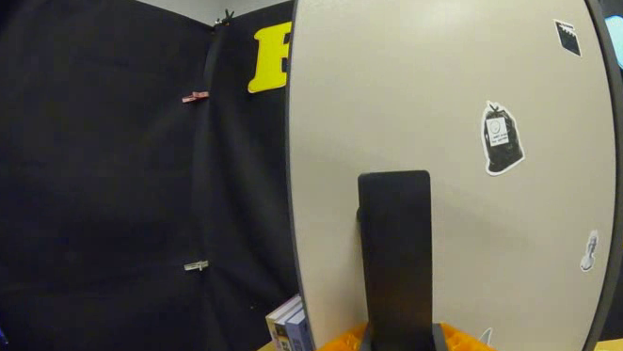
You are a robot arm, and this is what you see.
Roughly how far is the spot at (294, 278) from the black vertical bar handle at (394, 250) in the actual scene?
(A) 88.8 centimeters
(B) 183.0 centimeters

A

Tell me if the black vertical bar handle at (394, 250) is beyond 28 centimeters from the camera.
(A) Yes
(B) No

B

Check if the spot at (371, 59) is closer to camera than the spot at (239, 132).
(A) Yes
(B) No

A

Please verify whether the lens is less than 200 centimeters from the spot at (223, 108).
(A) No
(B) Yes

B

